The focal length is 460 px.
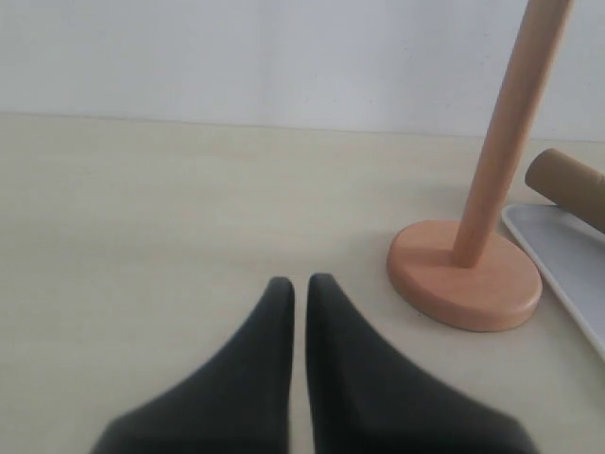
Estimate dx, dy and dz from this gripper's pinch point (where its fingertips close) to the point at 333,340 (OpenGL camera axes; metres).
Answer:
(0.004, 0.008, 0.036)

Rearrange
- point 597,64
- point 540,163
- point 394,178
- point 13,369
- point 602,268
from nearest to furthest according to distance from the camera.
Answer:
1. point 13,369
2. point 602,268
3. point 540,163
4. point 394,178
5. point 597,64

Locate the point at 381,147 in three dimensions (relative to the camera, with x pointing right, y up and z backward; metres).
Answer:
(0.110, 0.080, -0.636)

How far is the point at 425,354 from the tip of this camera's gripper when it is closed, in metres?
0.23

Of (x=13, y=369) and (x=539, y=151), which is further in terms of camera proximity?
(x=539, y=151)

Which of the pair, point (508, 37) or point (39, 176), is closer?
point (39, 176)

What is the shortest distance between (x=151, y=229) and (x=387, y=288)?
220mm

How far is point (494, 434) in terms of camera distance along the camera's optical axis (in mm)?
52

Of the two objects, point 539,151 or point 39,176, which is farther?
point 539,151

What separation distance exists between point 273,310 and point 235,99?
22.75 inches

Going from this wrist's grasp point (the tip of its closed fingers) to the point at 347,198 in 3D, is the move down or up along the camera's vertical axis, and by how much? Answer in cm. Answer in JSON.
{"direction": "up", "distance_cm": 4.0}

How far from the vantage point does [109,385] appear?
291mm

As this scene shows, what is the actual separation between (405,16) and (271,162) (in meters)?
0.25

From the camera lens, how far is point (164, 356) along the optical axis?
31.2cm

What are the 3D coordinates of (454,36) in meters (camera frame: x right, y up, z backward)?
(0.199, 0.220, -0.608)

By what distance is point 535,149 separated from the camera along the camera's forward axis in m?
0.65

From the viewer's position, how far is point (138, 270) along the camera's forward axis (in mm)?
382

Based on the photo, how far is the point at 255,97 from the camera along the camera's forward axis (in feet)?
2.11

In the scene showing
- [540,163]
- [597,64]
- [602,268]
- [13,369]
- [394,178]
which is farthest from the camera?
[597,64]

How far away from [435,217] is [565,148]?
318 mm

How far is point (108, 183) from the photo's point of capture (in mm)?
498

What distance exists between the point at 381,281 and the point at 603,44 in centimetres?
48.5

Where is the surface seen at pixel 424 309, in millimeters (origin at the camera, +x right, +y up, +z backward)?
(95, -79, -357)

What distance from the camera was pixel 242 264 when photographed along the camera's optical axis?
1.301 ft

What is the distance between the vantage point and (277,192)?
1.664 feet

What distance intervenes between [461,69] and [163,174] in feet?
1.36

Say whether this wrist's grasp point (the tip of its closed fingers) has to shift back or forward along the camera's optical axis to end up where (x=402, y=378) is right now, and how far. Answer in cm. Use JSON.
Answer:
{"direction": "back", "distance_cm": 4.9}
